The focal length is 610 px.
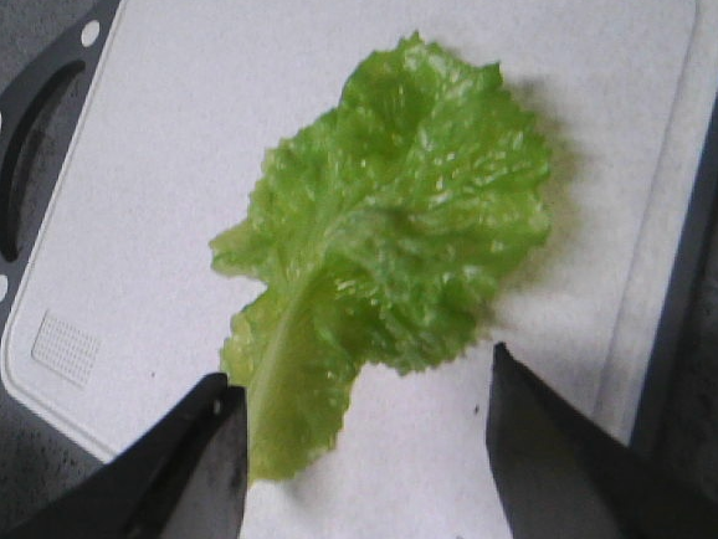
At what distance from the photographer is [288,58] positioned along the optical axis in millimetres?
262

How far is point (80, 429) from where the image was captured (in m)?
0.276

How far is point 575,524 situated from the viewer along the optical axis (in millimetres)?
76

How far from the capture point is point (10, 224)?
13.77 inches

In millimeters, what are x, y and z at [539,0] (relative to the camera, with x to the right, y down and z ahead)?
(61, -91, 205)

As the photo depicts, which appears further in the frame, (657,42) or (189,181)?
(189,181)

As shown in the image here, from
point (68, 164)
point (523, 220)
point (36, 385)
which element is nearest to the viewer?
point (523, 220)

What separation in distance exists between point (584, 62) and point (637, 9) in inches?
0.84

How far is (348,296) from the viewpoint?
0.207 metres

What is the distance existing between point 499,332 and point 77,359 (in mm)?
203

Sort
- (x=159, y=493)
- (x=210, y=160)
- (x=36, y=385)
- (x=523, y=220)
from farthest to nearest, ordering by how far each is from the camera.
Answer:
(x=36, y=385)
(x=210, y=160)
(x=523, y=220)
(x=159, y=493)

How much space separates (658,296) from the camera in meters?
0.167

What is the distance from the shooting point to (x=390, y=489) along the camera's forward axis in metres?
0.195

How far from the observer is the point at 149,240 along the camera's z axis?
28.2cm

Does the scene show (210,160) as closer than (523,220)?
No

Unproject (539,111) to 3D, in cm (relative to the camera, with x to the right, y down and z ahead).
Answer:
(5.8, -5.1, 19.6)

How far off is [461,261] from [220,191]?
0.132 metres

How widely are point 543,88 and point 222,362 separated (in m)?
0.148

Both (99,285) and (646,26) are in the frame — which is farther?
(99,285)

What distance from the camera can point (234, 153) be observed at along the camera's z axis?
266mm

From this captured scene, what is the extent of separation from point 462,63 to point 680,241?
0.084 m

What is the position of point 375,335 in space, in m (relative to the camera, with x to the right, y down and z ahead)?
(0.006, 0.022, 0.206)

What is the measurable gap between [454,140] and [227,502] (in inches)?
4.76
